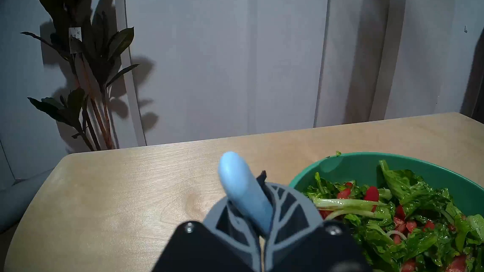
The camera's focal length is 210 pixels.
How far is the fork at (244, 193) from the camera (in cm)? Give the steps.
True size: about 1.6 cm
Endpoints: (231, 202), (260, 185)
Apparent size = sqrt((260 - 231)^2 + (202 - 185)^2) = 34 px
Depth = focal length * true size / apparent size = 210 * 1.6 / 34 = 9.9 cm
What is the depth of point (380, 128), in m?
0.515
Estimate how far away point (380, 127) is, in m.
0.520
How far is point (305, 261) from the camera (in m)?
0.062
